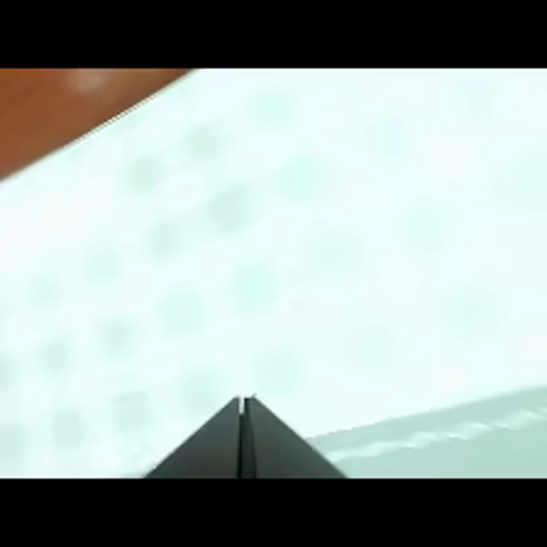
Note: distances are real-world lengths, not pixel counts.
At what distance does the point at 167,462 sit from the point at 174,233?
424mm

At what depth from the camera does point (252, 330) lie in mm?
494

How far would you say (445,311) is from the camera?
0.431 m

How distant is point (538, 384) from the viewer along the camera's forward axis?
1.292 ft

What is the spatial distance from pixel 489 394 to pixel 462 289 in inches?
3.17

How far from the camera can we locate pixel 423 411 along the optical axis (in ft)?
1.389

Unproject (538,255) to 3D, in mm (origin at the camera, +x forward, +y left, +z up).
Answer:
(406, -218, 35)

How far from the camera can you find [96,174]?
23.23 inches

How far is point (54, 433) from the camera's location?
1.839ft

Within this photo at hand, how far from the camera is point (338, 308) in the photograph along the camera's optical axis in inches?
18.32

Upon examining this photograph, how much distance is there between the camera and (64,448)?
0.553 meters

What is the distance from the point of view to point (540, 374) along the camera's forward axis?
394mm

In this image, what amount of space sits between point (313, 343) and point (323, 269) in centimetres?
6.3

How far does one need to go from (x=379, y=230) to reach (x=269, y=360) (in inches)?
5.62

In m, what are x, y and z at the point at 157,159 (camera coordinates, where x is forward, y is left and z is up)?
(0.560, 0.080, 0.144)

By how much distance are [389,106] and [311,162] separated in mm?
78

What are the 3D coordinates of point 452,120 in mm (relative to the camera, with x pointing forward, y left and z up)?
(447, -171, 146)

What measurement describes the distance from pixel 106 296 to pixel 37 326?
0.298 ft
